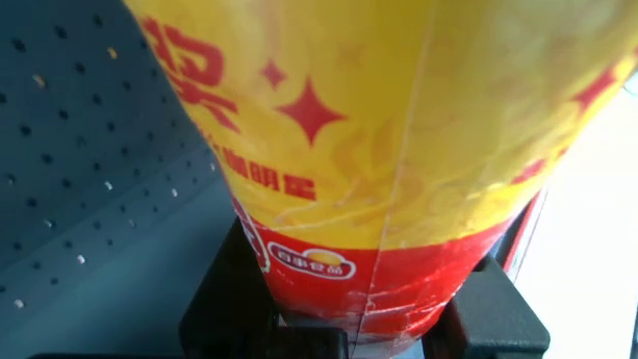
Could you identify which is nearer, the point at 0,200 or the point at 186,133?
the point at 0,200

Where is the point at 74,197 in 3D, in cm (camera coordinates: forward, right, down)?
(24.5, -18.0, 1.3)

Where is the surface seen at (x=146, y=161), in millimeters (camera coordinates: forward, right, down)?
(283, -145, -15)

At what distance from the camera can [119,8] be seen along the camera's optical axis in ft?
0.74

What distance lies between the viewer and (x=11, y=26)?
0.19 m

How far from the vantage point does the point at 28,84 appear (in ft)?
0.66

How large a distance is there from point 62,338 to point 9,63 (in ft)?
0.62

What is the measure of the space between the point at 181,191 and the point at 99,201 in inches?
2.86

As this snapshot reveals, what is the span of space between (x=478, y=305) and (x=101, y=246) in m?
0.29

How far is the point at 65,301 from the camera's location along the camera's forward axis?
0.26 meters

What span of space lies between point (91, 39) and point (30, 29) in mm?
32

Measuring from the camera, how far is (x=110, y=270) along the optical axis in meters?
0.28

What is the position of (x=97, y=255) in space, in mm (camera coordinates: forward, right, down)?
(273, -182, 62)

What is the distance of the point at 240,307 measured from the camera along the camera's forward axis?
70 millimetres

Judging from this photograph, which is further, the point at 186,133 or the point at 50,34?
the point at 186,133

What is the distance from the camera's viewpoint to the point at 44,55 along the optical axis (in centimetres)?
20.3

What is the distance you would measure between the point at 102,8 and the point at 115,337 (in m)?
0.23

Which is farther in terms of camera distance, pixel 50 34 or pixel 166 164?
pixel 166 164

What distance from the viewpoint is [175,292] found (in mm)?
275

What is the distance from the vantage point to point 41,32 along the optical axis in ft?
0.65

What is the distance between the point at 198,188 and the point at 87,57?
0.15 meters
